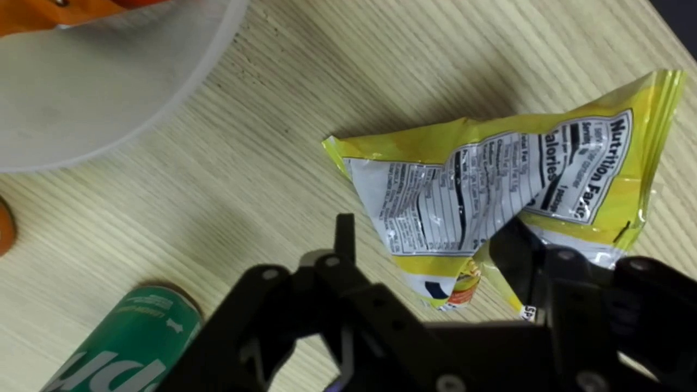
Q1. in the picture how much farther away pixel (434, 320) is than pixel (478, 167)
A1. Roughly 10.9 centimetres.

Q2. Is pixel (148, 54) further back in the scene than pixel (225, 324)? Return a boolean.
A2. True

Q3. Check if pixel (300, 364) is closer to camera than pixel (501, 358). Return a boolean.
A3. False

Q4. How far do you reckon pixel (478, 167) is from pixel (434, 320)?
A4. Roughly 14.4 centimetres.

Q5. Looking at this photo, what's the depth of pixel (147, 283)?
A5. Roughly 25.7 centimetres.

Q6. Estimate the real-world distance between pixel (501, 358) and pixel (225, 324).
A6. Roughly 6.4 centimetres.

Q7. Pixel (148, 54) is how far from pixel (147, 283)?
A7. Roughly 14.4 centimetres.

